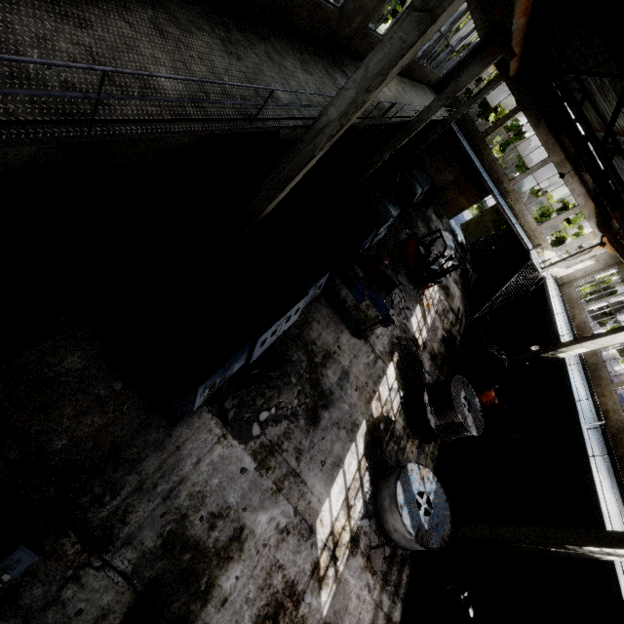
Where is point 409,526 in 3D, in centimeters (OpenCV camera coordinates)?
(249, 551, 800)

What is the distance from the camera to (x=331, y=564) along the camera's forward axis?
7277 mm

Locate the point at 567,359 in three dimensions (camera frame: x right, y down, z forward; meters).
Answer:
(12.39, 2.29, 15.10)

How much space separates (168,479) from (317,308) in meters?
6.46

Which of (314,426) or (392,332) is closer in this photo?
(314,426)

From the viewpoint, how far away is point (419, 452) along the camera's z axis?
11.1m

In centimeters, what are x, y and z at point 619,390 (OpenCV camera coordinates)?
(1441, 368, 1462)

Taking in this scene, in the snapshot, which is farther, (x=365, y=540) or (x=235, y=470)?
(x=365, y=540)

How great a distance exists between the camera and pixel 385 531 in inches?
334

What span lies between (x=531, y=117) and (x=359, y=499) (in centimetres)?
2604

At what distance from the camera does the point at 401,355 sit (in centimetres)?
1295

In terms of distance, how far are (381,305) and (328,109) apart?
598 cm

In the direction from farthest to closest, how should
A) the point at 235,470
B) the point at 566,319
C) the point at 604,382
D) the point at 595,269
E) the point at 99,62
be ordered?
1. the point at 595,269
2. the point at 566,319
3. the point at 604,382
4. the point at 235,470
5. the point at 99,62

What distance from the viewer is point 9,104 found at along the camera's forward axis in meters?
2.65

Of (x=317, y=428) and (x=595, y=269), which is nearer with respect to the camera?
(x=317, y=428)

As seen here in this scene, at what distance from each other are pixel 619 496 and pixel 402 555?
8670 millimetres

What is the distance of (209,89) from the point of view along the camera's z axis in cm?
462

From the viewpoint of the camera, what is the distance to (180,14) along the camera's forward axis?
492 centimetres

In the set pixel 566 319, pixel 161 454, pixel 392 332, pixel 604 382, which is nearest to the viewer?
pixel 161 454

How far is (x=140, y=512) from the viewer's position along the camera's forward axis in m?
5.37

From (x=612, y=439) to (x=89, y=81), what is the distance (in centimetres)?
1927

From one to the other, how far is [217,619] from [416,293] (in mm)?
14513

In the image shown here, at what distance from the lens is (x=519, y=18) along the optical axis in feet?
26.4
